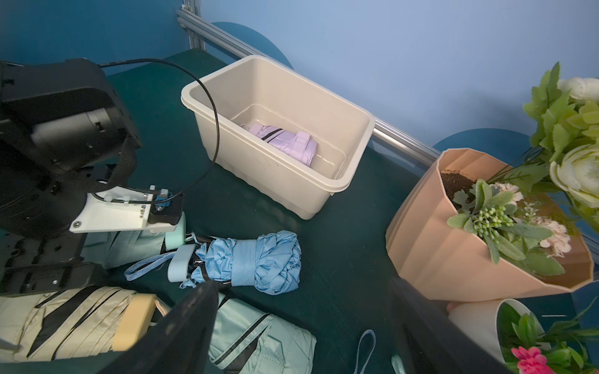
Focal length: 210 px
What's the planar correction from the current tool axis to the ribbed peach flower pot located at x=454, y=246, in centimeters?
right: 19.6 cm and down: 10.4 cm

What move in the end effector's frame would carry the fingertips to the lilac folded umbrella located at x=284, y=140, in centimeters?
left: 3.6 cm, down: 4.9 cm and forward: 38.8 cm

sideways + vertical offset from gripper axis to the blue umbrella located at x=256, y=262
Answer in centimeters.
left: 6.1 cm and down: 14.1 cm

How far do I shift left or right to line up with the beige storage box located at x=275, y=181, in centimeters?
left: 4.3 cm

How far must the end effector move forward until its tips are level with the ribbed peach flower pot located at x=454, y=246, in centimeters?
14.1 cm

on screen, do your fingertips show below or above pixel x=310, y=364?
above

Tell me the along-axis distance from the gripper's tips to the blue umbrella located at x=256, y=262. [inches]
5.9 in

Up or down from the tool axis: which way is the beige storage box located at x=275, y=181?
down

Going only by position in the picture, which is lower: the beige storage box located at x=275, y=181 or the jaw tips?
the jaw tips

